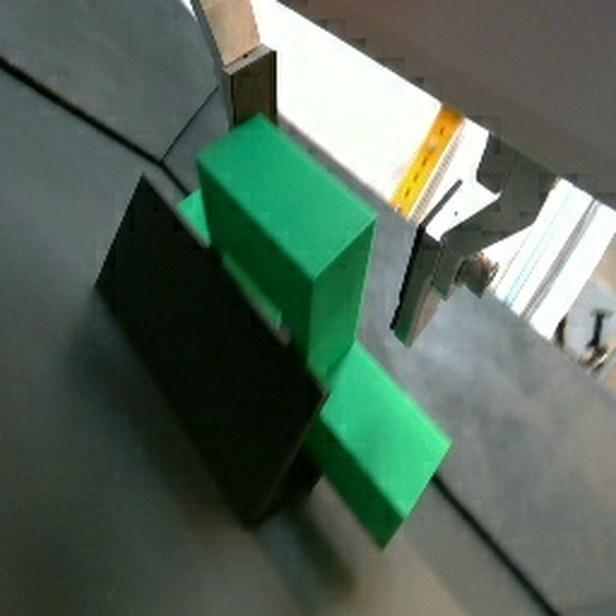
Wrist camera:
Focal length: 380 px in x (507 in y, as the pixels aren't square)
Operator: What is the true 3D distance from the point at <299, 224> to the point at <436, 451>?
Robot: Somewhere around 3.4 in.
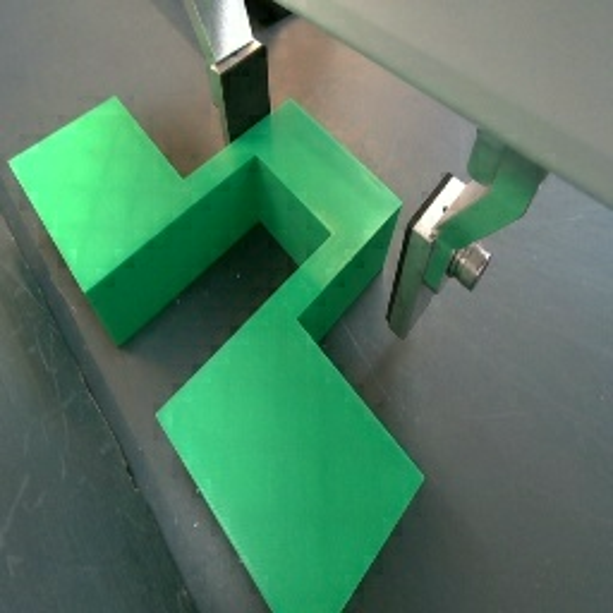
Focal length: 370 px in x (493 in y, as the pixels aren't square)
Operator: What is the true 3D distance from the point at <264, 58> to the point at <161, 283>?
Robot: Somewhere around 3.0 in.
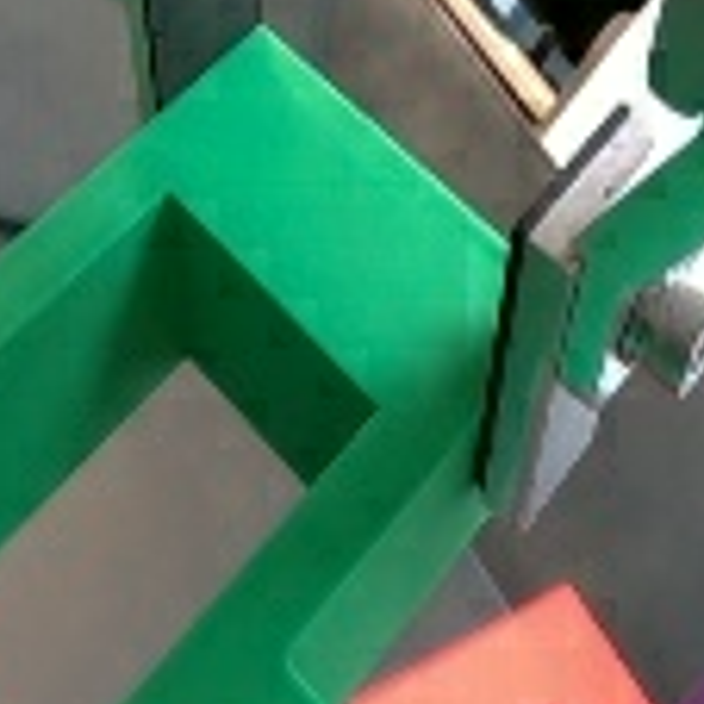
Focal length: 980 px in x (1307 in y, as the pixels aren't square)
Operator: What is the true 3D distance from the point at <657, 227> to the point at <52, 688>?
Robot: Somewhere around 8.9 in.
